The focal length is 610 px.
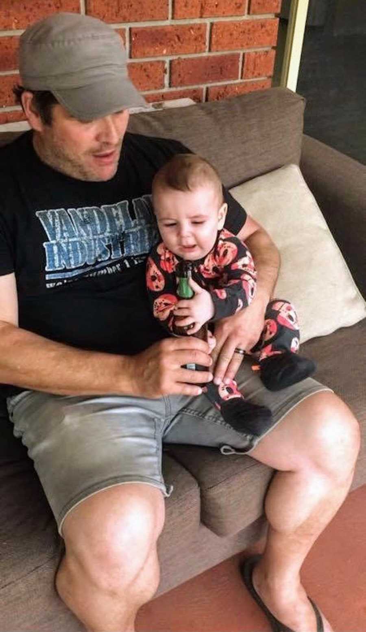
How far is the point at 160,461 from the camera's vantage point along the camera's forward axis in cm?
128

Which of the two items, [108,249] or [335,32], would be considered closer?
[108,249]

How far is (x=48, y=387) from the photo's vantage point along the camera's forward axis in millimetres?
1284

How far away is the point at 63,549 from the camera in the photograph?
1.17 m

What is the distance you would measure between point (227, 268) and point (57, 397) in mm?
484

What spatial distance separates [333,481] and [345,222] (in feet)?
3.01

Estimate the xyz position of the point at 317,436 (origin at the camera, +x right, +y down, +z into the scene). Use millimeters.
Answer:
(286, 257, 1302)

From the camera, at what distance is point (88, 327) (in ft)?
4.61

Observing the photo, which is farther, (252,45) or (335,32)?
(335,32)

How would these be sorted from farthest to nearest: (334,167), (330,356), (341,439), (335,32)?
1. (335,32)
2. (334,167)
3. (330,356)
4. (341,439)

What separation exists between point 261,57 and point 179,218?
53.4 inches

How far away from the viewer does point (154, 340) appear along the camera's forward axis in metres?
1.45

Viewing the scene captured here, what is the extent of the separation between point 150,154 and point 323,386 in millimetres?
722

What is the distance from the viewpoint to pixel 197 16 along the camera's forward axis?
2133mm

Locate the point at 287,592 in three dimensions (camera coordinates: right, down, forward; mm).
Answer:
(244, 646, 1431)

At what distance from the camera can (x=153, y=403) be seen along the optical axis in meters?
1.33

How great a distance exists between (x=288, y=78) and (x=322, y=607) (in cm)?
232

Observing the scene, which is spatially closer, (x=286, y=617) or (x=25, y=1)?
(x=286, y=617)

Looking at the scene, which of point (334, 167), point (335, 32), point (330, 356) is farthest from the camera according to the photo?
point (335, 32)

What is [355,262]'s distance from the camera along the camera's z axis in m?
1.94

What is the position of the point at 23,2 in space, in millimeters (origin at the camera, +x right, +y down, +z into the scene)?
(-466, -917, 1792)

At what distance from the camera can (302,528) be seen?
1354 millimetres

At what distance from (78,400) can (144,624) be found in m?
0.62
